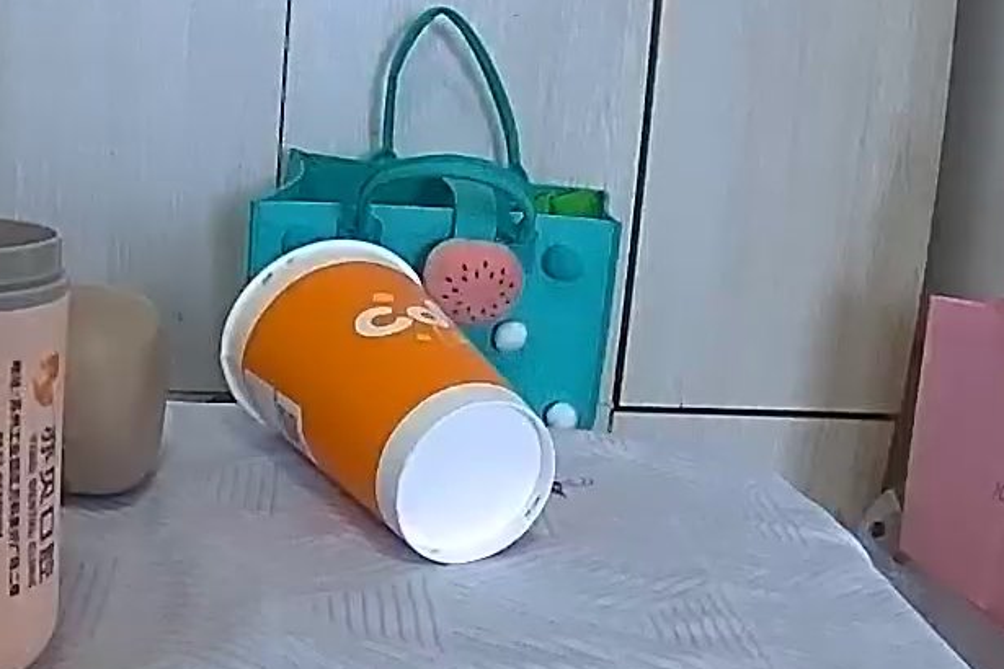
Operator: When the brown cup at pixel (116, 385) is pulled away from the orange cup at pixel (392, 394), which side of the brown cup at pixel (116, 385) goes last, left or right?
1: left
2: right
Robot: 2
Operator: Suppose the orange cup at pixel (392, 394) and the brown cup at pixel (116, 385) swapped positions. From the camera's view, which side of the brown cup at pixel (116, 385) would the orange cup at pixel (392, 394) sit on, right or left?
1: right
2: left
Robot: 2
